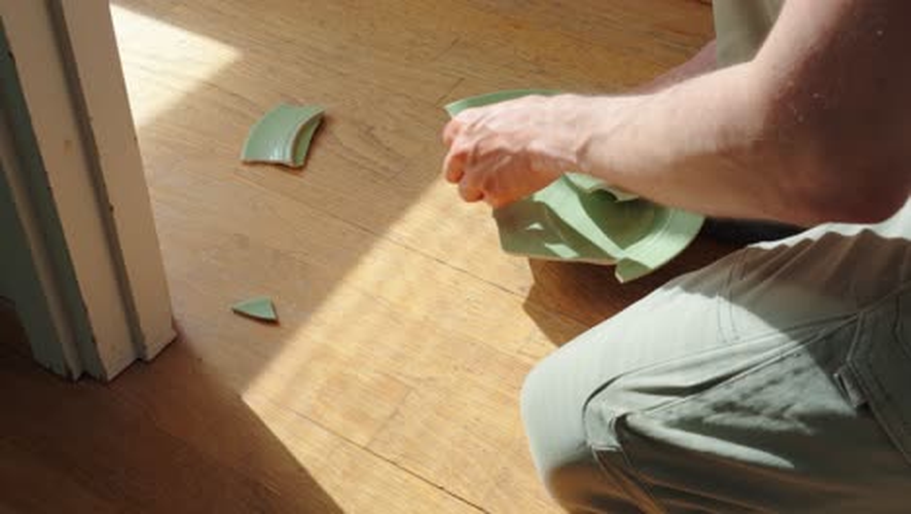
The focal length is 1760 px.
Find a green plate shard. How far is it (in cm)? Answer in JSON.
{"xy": [588, 219], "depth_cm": 141.8}
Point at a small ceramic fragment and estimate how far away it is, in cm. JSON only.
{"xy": [283, 135], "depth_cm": 154.5}
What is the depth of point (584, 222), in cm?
141.8
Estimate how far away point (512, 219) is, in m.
1.419
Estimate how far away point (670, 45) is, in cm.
169.2
